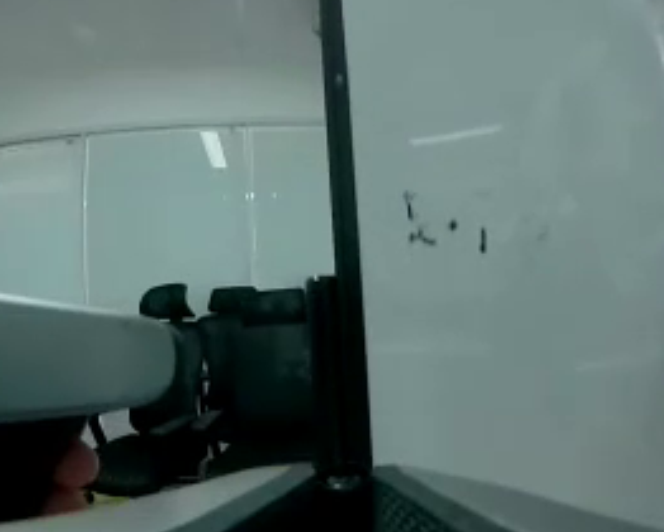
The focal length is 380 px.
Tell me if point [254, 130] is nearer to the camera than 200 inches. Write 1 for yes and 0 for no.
1

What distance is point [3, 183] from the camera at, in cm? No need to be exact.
Roughly 227 centimetres

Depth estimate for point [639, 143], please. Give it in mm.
Roughly 94 millimetres

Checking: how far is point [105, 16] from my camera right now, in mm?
Roughly 2368 millimetres

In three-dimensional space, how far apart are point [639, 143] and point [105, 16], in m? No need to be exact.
Roughly 3.44 metres

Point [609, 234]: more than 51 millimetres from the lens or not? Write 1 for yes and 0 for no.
1

